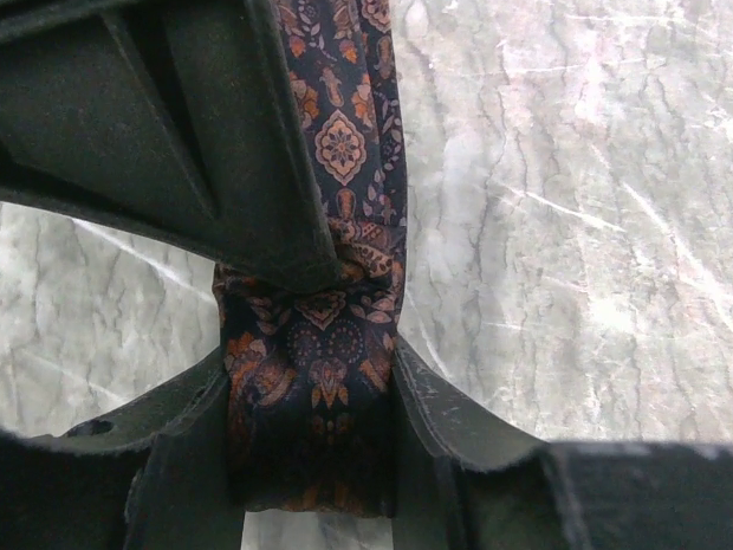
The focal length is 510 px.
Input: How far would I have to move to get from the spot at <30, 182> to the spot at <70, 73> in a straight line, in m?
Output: Approx. 0.023 meters.
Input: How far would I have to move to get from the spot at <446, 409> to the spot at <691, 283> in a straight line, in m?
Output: Approx. 0.115 meters.
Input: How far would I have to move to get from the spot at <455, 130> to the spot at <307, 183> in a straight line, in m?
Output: Approx. 0.080 meters.
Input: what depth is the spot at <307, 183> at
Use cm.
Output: Approx. 10.3 centimeters.
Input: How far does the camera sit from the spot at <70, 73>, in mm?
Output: Approx. 83 millimeters.
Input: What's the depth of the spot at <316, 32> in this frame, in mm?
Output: Approx. 132 millimeters.
